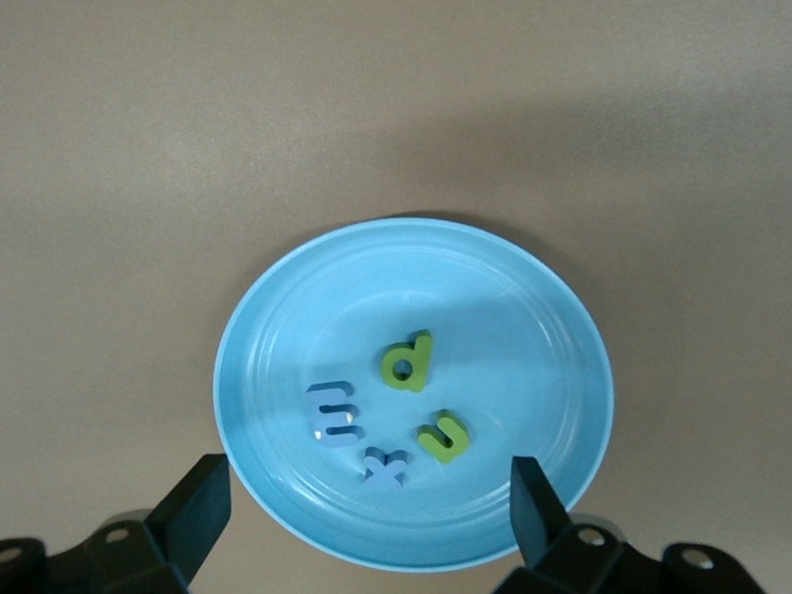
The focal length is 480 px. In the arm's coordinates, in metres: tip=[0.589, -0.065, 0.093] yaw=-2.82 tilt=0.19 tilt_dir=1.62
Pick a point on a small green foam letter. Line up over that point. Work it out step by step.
Small green foam letter: pixel (405, 361)
Spot straight below the gripper: (388, 377)
Gap right in the picture ≈ 0.008 m
Gap up in the picture ≈ 0.006 m
Picture right, in the arm's axes = (cos(yaw), sin(yaw)) = (cos(-2.82), sin(-2.82)) = (-0.949, -0.316)
Picture up, in the arm's axes = (-sin(yaw), cos(yaw)) = (0.316, -0.949)
Move = gap right · picture right + gap up · picture up = 0.008 · (-0.949, -0.316) + 0.006 · (0.316, -0.949) = (-0.006, -0.008) m
Target = tip + move = (0.589, -0.065) + (-0.006, -0.008) = (0.583, -0.073) m
Distance to move = √((-0.006)² + (-0.008)²) = 0.010 m
Lined up before moving (within 0.02 m)? 0.010 < 0.02, so yes
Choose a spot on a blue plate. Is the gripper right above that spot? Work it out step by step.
Blue plate: pixel (517, 365)
Spot straight below the gripper: (388, 377)
Gap right in the picture ≈ 0.067 m
Gap up in the picture ≈ 0.004 m
Picture right, in the arm's axes = (cos(yaw), sin(yaw)) = (cos(-2.82), sin(-2.82)) = (-0.949, -0.316)
Picture up, in the arm's axes = (-sin(yaw), cos(yaw)) = (0.316, -0.949)
Move = gap right · picture right + gap up · picture up = 0.067 · (-0.949, -0.316) + 0.004 · (0.316, -0.949) = (-0.062, -0.025) m
Target = tip + move = (0.589, -0.065) + (-0.062, -0.025) = (0.527, -0.090) m
Distance to move = √((-0.062)² + (-0.025)²) = 0.067 m
Lined up (within 0.02 m)? 0.067 ≥ 0.02, so no
